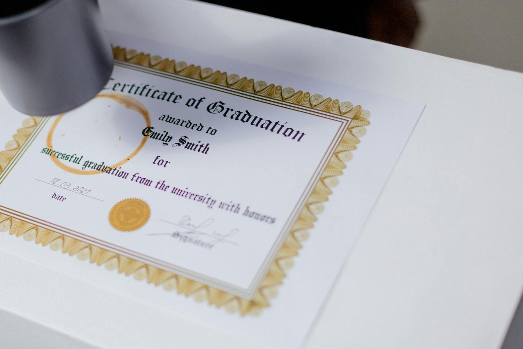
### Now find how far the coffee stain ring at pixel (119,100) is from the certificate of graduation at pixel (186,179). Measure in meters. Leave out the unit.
0.089

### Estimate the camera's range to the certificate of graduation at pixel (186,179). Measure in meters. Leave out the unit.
0.604

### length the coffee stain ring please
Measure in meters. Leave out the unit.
0.075

